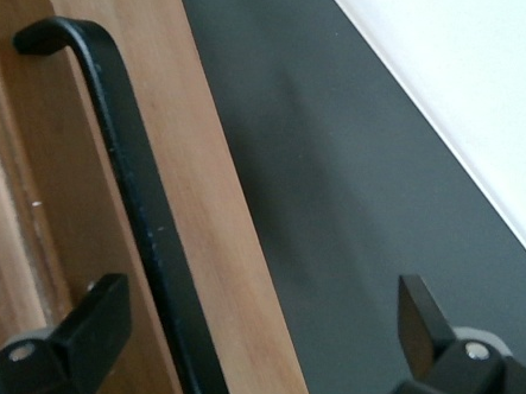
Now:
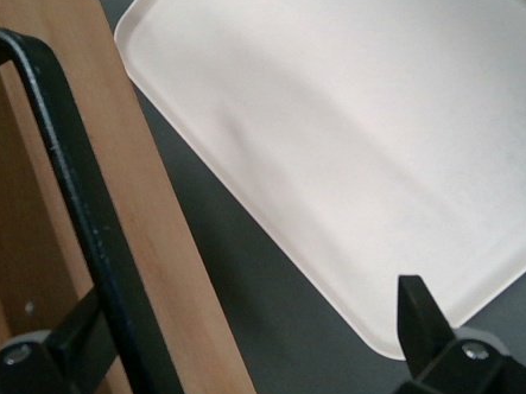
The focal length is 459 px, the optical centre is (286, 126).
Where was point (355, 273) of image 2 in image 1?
out of view
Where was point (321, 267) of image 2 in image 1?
[507, 198]
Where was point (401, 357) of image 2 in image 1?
out of view
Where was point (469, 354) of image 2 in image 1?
on the gripper
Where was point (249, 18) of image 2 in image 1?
out of view
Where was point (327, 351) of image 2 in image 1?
[498, 284]
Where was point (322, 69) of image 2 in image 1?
out of view
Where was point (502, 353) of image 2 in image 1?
on the gripper
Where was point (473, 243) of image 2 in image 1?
out of view
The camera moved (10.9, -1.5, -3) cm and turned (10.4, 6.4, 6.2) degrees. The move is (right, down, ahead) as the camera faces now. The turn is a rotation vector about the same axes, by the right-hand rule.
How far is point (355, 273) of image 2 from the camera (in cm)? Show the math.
Same point in image 1: out of view, so can't triangulate
Depth ≈ 37.1 cm
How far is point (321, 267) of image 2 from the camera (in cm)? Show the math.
Same point in image 1: (507, 198)
Lens distortion: small
Without the rotation = (507, 198) rotated by (-10.4, -6.4, -6.2) degrees = (465, 259)
Parallax in x = 465 - 321 = 144 px
Pixels from centre = 465 - 286 = 179 px
Depth = (focal length * move right - pixels from centre * move ahead) / parallax = (459 * 10.9 - 179 * (-3)) / 144 = (5003.1 - (-537)) / 144 = 5540.1 / 144 = 38.5 cm
